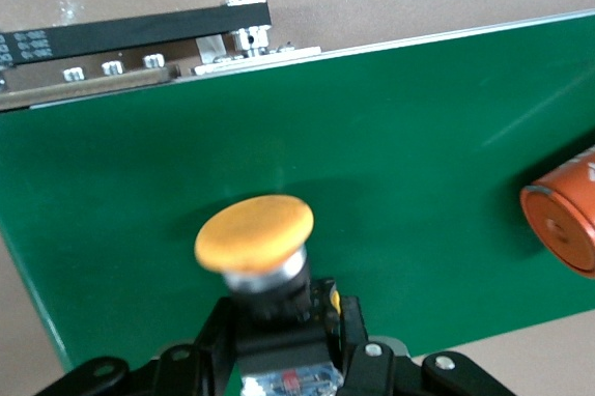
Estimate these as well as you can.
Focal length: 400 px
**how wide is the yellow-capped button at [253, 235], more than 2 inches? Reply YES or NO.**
NO

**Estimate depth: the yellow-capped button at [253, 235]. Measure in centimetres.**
I'd estimate 13.6 centimetres.

